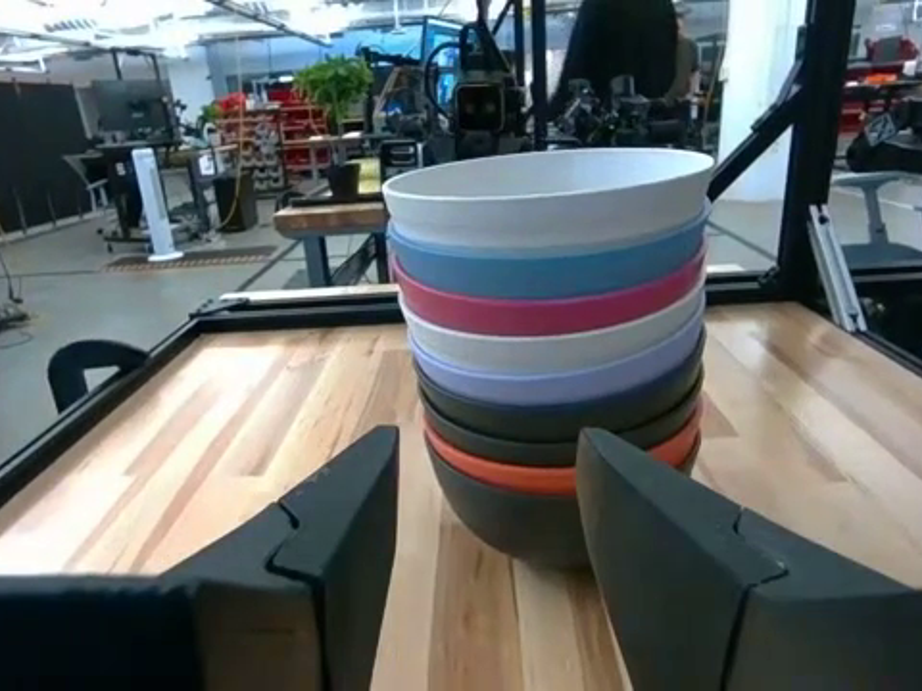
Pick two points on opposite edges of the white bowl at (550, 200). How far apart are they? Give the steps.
True size ≈ 13.1 cm
Edge pixels: (390, 212), (706, 188)
Apparent size = √((706 - 390)² + (212 - 188)²) = 317 px
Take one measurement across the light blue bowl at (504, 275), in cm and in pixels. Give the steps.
True size ≈ 12.6 cm
Edge pixels: (404, 270), (699, 247)
Apparent size = √((699 - 404)² + (270 - 247)²) = 296 px
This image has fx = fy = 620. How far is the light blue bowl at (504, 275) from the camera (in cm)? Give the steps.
Distance from the camera = focal length × true size / apparent size = 620 × 12.6 / 296 = 26.4 cm
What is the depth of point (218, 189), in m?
6.131
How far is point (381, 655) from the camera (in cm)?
30.0
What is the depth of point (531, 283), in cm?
24.5
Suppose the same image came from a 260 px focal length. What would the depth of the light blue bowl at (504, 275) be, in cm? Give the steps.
Distance from the camera = focal length × true size / apparent size = 260 × 12.6 / 296 = 11.1 cm
